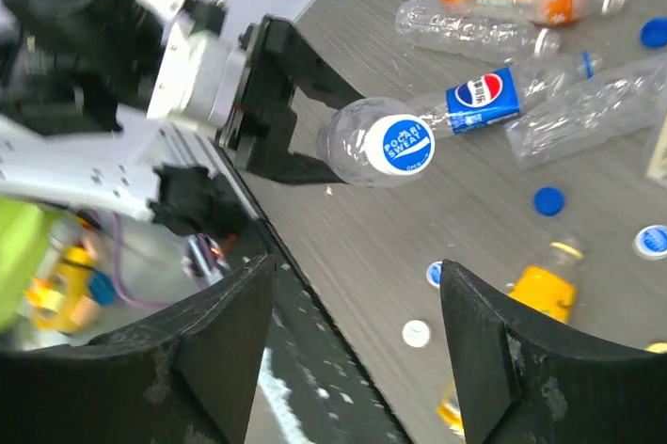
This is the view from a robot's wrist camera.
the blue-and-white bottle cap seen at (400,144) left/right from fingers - right 0.020 meters
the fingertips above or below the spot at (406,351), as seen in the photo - above
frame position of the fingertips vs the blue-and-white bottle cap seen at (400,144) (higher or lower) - lower
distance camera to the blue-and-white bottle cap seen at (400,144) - 0.195 meters
